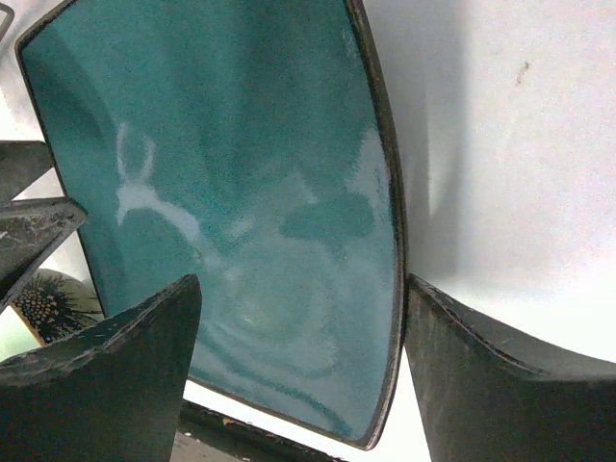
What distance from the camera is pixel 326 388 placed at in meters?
0.188

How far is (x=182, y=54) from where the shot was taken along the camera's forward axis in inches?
6.06

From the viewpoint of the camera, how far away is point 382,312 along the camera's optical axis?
0.501 feet

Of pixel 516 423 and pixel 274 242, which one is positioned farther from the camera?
pixel 274 242

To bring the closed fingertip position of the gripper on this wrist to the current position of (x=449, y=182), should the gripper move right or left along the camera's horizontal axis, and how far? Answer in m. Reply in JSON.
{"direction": "right", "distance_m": 0.047}

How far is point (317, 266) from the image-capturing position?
16.3 centimetres

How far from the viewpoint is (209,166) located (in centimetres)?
17.3

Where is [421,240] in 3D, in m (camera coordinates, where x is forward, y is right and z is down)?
(0.140, 0.038, 0.003)

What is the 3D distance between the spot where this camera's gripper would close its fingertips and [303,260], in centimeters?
1.8

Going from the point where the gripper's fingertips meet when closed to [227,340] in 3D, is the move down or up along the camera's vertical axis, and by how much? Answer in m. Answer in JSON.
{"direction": "down", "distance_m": 0.040}

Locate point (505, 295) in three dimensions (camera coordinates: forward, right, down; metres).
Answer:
(0.132, 0.063, 0.021)

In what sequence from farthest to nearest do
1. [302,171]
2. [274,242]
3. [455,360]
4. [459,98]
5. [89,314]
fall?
[89,314] > [274,242] > [302,171] > [459,98] > [455,360]

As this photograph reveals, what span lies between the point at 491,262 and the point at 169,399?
104mm

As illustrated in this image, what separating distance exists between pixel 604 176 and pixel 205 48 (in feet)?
0.426

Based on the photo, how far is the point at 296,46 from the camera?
127 mm

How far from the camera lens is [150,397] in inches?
3.91

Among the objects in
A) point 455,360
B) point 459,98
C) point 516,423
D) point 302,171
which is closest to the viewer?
point 516,423

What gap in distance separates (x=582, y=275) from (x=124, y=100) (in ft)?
0.618

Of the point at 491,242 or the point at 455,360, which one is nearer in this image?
the point at 455,360

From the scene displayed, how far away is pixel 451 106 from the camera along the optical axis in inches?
4.71

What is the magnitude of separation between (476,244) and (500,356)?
0.061 m

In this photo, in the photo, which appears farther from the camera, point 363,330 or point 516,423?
point 363,330

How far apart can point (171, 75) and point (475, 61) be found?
0.369ft

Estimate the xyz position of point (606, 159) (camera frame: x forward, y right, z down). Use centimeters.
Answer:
(10.5, 7.5, -1.8)

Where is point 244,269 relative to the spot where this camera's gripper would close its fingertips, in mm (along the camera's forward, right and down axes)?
(39, -25, 0)

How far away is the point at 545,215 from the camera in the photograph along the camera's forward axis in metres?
0.117

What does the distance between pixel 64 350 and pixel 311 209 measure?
9.4 centimetres
